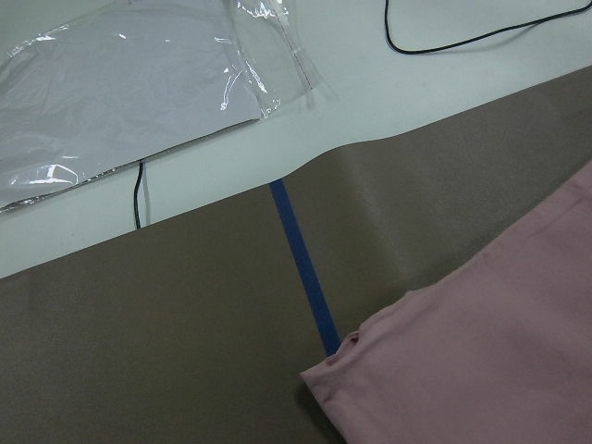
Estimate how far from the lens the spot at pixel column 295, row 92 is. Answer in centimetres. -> 50.0 centimetres
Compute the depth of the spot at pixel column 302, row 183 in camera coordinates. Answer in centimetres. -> 31.0 centimetres
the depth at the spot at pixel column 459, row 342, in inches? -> 9.5 inches
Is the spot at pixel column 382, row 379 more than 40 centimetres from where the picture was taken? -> no
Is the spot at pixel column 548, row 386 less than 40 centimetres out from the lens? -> yes
